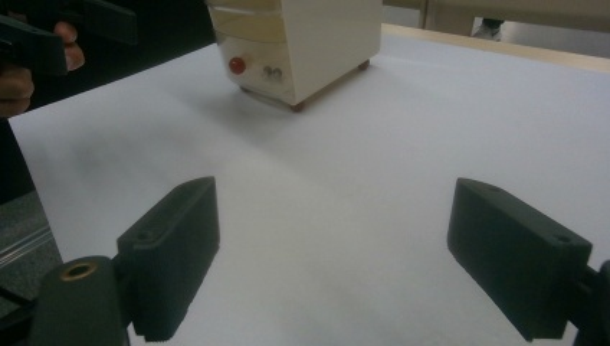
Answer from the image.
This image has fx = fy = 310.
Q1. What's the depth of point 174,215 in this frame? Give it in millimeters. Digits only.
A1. 75

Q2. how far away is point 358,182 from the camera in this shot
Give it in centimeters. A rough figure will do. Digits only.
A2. 25

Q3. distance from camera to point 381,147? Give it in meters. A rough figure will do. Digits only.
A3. 0.28

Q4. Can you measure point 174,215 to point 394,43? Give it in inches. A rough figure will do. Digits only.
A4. 18

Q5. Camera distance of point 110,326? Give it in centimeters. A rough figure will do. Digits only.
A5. 5

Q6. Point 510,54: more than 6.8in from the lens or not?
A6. Yes.

